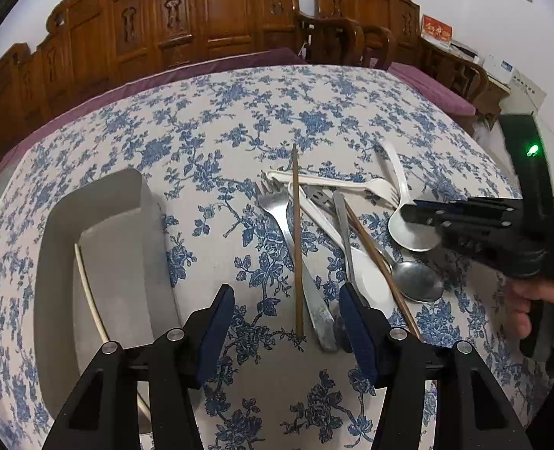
Q: Roughly how much farther back than the surface at (307, 330) is the grey tray @ (107, 260) in m? Leave out the unit.
A: 0.024
Q: Roughly how much farther back than the surface at (165, 327) is the dark brown chopstick @ (296, 245) in m? Leave out the unit.
A: 0.070
Q: Roughly how much farther back than the surface at (309, 391) is the surface at (327, 106) in m? Leave out the unit.
A: 0.219
Q: Roughly how much farther back than the light chopstick @ (90, 295) is the surface at (379, 143) in m? Leave out the unit.
A: 0.135
Q: Roughly how much farther back than the surface at (204, 262) is the surface at (172, 68) in m? Leave out the unit.
A: 0.661
Q: If you measured straight from the metal spoon @ (418, 281) to the surface at (165, 327) with a ruler, what would you get in m? Leave out the unit.
A: 0.193
